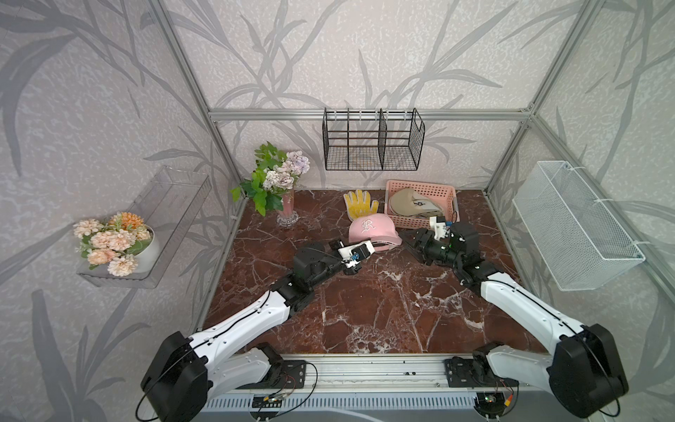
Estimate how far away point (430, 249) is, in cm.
71.5
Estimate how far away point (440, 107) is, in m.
0.969
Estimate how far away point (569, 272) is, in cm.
82.4
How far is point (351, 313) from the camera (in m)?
0.868
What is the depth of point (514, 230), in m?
1.102
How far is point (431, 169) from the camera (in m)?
1.201
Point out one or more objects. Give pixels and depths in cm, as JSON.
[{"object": "pink glass vase", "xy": [288, 217], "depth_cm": 108.6}, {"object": "purple white flower bouquet", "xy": [276, 172], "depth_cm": 85.2}]
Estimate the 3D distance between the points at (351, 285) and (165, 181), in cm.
67.8
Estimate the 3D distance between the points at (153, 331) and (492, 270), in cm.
92.2
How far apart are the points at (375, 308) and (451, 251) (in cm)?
35.2
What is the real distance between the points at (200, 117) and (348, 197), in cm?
64.8
